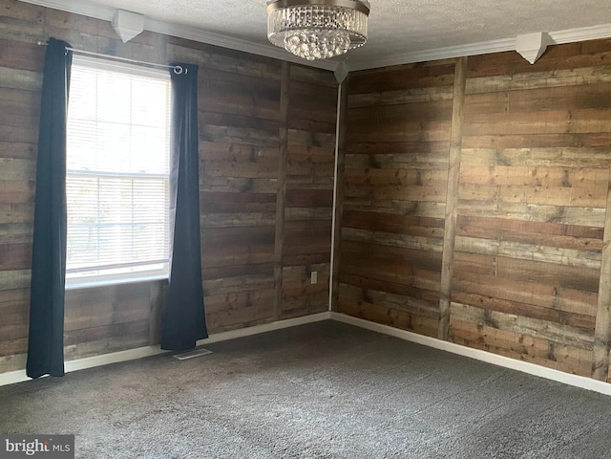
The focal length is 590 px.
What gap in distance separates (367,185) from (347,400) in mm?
2230

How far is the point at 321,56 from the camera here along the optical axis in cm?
237

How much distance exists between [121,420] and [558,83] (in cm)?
357

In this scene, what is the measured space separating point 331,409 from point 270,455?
27.1 inches

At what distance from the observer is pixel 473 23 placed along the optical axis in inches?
154

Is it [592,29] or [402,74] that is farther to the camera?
[402,74]

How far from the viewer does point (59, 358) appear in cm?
378

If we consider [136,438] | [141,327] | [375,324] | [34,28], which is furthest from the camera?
[375,324]

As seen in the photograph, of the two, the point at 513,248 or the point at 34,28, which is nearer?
the point at 34,28

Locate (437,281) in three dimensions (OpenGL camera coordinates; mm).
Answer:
(1089, -429, -4887)

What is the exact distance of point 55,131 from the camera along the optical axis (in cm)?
369

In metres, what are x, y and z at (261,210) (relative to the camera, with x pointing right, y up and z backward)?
(-0.37, 0.16, -4.99)

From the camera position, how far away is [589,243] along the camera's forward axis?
4039 millimetres

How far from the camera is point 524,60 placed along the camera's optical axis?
4309 millimetres

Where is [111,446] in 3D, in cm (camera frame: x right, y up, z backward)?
(-97, -108, -296)

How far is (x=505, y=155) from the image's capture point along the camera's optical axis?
14.5ft

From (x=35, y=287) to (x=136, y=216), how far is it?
0.84 m

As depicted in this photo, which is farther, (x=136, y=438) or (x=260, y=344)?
(x=260, y=344)

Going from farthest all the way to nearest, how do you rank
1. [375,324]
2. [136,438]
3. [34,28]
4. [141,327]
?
[375,324] → [141,327] → [34,28] → [136,438]

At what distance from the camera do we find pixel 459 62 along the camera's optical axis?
15.3 feet

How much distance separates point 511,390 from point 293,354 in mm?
1581

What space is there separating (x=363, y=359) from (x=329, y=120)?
222cm

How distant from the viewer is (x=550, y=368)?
4254 mm
